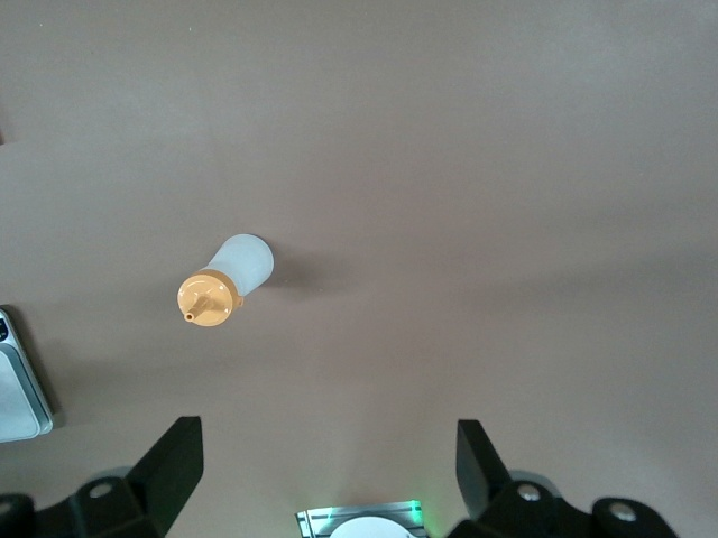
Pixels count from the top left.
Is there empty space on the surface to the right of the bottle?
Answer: Yes, plenty
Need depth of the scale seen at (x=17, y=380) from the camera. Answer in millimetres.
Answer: 600 mm
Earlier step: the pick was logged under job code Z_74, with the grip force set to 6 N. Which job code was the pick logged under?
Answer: Z_74
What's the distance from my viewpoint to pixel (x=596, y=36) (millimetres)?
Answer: 474 mm
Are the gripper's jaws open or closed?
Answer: Open
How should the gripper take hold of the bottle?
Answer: Gently around its body
